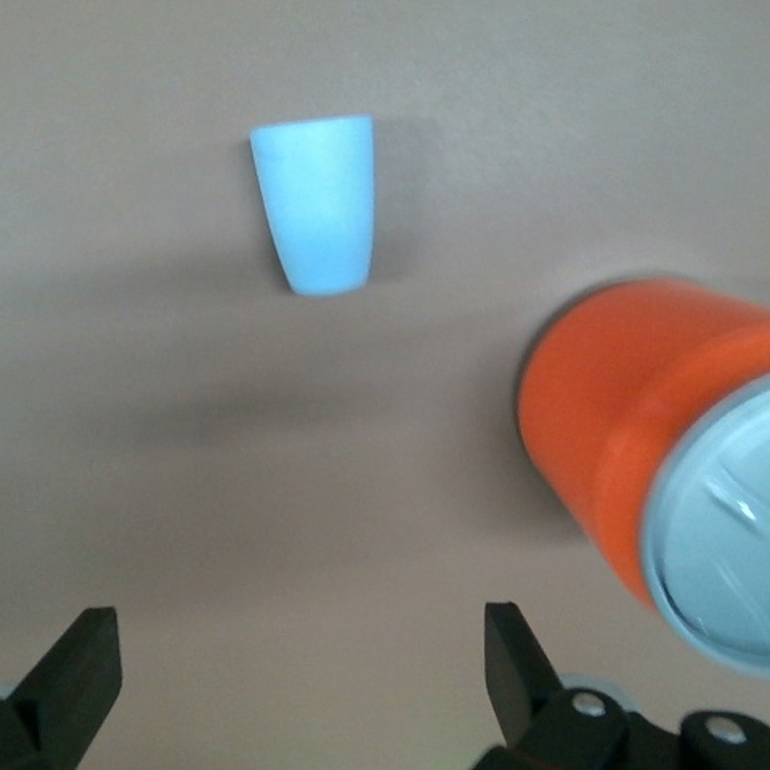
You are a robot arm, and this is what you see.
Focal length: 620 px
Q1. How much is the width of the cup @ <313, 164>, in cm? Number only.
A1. 6.9

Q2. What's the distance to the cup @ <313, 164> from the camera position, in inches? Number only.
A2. 14.4

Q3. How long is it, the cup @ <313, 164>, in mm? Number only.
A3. 107

